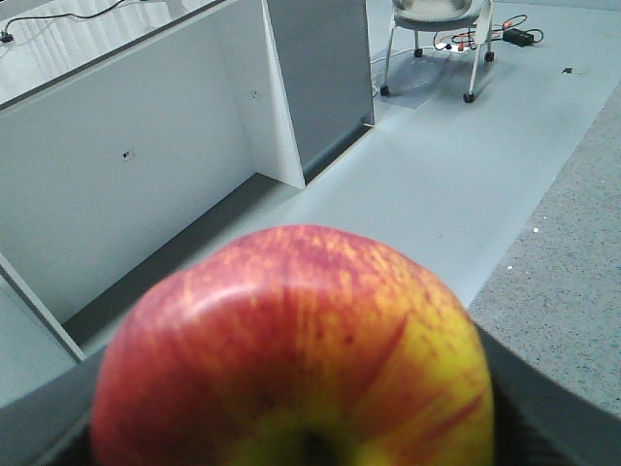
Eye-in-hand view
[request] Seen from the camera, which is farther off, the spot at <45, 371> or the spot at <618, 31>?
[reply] The spot at <618, 31>, it's more distant.
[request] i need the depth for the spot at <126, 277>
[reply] Roughly 2.01 meters.
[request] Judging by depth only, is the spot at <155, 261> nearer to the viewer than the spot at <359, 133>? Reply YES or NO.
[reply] YES
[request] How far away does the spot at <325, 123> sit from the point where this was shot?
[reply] 2.26 meters.
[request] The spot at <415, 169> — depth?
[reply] That's 2.24 meters.
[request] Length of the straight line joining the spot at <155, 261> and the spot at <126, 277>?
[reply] Somewhere around 0.13 meters.
